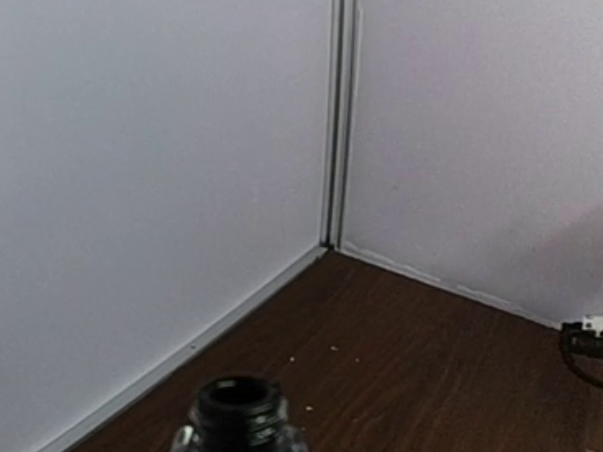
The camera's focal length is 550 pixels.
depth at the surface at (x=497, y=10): 0.687 m.
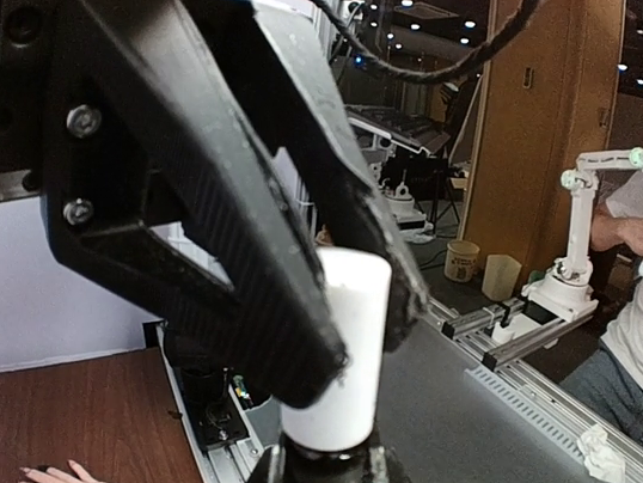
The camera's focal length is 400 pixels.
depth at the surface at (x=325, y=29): 0.630 m.
